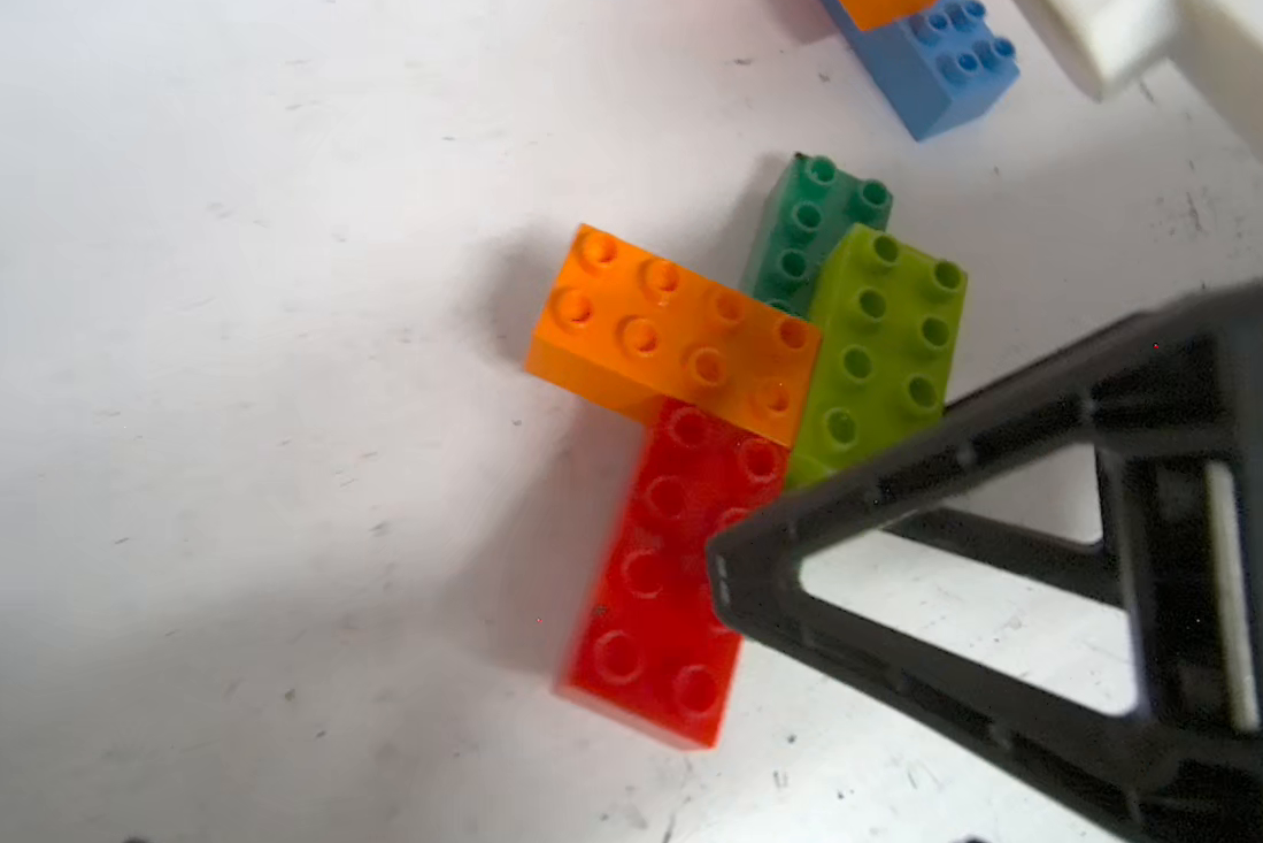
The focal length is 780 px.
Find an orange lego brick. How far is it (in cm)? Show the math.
Pixel: (647, 331)
Edge pixels: (550, 295), (803, 406)
Apparent size = √((803 − 550)² + (406 − 295)²) = 276 px
Real size ≈ 6.2 cm
Depth = focal length × real size / apparent size = 780 × 6.2 / 276 = 17.5 cm
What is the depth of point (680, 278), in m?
0.180
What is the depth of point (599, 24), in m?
0.256
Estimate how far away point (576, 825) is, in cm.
17.8
